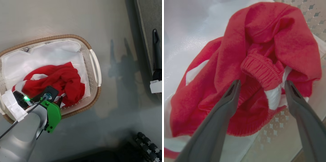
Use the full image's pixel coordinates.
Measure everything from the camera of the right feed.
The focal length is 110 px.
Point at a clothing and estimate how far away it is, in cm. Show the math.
Location: (273, 33)
Edges: (170, 122), (309, 30)
Apparent size = √((309 − 170)² + (122 − 30)²) = 167 px
Actual size ≈ 16.7 cm
Distance from the camera = focal length × actual size / apparent size = 110 × 16.7 / 167 = 11.0 cm
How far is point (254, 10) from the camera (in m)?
0.11
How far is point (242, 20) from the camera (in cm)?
10.6
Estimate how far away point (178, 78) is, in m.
0.16
